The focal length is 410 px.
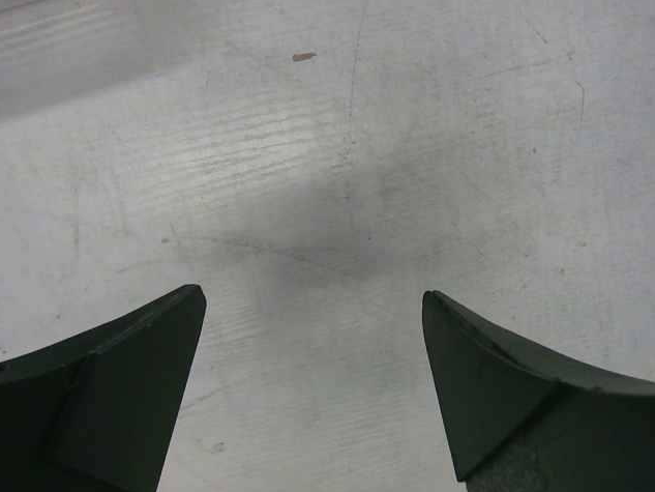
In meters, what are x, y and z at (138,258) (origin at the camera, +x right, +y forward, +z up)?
(-0.105, 0.225, -0.007)

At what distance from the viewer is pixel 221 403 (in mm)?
242

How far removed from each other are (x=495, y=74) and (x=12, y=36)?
0.25 metres

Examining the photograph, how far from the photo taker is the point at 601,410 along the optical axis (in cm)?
5.2

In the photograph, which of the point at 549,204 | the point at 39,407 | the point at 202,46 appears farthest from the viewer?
the point at 549,204

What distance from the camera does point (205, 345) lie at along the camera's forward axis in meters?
0.24

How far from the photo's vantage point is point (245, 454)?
249 mm

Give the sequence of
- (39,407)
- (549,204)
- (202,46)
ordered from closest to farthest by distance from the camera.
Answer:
(39,407) → (202,46) → (549,204)

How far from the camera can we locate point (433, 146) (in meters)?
0.23

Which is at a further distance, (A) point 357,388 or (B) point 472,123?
(A) point 357,388

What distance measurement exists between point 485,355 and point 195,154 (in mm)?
181

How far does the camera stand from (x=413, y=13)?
21.5cm

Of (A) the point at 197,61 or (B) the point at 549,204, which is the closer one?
(A) the point at 197,61

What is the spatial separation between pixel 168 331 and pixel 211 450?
165 mm

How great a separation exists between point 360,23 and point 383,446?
0.25m

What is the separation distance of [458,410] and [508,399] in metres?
0.03

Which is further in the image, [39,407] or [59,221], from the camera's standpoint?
[59,221]

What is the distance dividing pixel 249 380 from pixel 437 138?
0.18 meters

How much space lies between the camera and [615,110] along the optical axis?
23.1cm

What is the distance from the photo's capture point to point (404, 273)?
0.24 meters

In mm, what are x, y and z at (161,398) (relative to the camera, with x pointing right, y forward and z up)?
(-47, 114, -43)

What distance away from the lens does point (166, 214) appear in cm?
22.2

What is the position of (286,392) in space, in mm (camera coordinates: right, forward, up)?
(-25, 244, -88)
